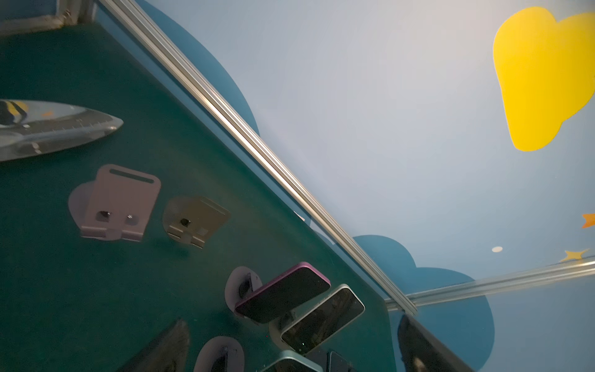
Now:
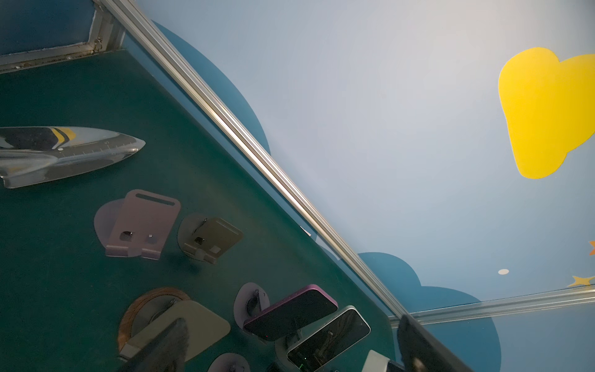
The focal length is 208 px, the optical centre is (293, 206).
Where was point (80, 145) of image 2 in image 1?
[47, 121]
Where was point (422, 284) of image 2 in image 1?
[417, 265]
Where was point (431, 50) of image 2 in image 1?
[424, 13]
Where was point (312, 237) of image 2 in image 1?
[306, 222]
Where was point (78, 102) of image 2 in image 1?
[46, 77]
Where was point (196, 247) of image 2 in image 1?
[182, 230]
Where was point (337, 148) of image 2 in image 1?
[328, 126]
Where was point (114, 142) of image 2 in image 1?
[88, 120]
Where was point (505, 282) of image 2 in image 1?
[498, 260]
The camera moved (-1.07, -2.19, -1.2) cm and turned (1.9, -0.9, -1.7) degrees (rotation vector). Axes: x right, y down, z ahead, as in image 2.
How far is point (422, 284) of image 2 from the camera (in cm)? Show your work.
Same point in image 1: (417, 265)
Lens distortion: small, but non-square pixels can throw off triangulation
Depth ~ 70.2 cm
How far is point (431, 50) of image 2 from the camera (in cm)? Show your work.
Same point in image 1: (424, 13)
Lens distortion: small, but non-square pixels can throw off triangulation
Depth ~ 32.6 cm
